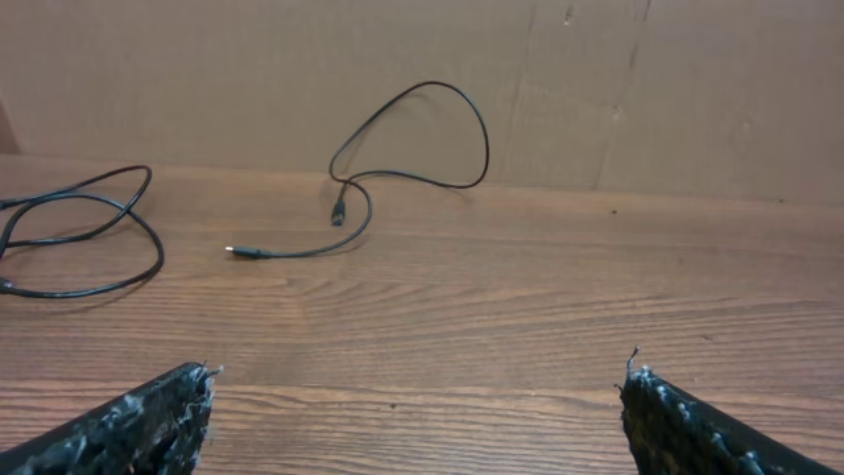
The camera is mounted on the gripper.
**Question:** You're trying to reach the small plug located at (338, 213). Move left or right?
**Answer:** Left.

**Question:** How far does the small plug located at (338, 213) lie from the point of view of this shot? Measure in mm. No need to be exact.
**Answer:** 503 millimetres.

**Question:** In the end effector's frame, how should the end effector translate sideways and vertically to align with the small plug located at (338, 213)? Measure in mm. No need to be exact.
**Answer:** 100 millimetres left, 122 millimetres down.

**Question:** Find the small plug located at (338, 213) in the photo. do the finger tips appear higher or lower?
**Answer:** Lower.

